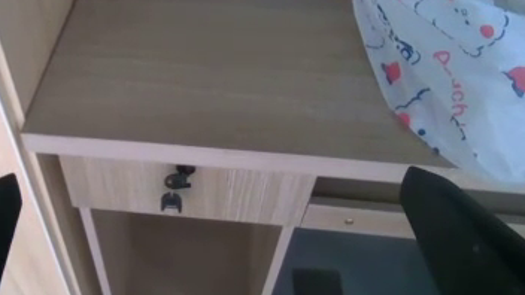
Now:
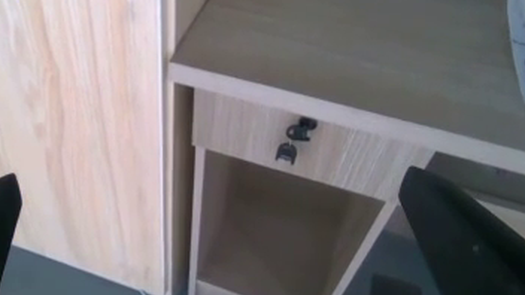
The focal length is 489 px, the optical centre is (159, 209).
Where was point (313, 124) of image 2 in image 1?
[191, 169]
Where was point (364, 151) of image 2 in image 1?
[249, 185]
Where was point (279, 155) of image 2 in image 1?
[165, 205]
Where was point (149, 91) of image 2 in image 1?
[9, 165]
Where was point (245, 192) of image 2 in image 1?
[152, 218]
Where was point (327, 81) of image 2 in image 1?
[195, 123]
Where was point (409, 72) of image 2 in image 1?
[276, 96]
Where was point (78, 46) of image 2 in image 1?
out of view
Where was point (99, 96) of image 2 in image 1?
out of view
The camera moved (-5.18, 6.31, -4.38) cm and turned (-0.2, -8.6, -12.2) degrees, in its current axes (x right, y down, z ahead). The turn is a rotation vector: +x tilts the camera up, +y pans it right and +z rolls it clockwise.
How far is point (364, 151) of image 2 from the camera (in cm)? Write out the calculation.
Same point in image 1: (249, 185)
Lens distortion: small
Corrected for the turn = (249, 185) rotated by (0.2, 8.6, 12.2) degrees = (331, 211)
Disparity in y = 211 - 151 = 60 px
Pixels from centre = 211 - 209 = 2 px
Depth = (focal length * move down - pixels from centre * move ahead) / disparity = (489 * 6.31 - 2 * (-4.38)) / 60 = (3085.59 - (-8.76)) / 60 = 3094.35 / 60 = 51.6 cm
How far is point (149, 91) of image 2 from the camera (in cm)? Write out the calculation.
Same point in image 1: (9, 165)
Lens distortion: small
Corrected for the turn = (9, 165) rotated by (0.2, 8.6, 12.2) degrees = (98, 143)
Disparity in y = 143 - 91 = 52 px
Pixels from centre = 143 - 209 = -66 px
Depth = (focal length * move down - pixels from centre * move ahead) / disparity = (489 * 6.31 - (-66) * (-4.38)) / 52 = (3085.59 - 289.08) / 52 = 2796.51 / 52 = 53.8 cm
